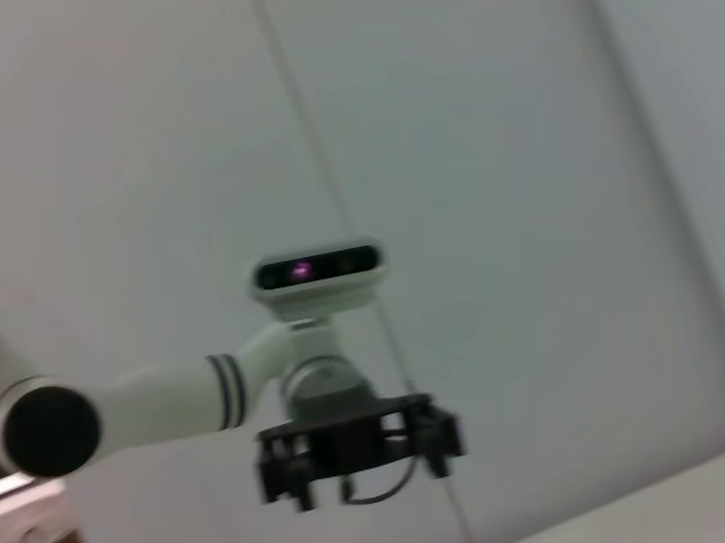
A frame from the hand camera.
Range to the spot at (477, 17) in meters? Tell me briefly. 0.908 m, roughly.
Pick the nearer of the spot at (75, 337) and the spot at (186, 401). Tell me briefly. It's the spot at (186, 401).
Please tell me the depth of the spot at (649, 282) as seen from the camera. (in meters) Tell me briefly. That's 0.916 m.
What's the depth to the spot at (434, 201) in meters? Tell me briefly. Its depth is about 0.897 m.
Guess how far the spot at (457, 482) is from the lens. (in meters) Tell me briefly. 0.881 m, roughly.
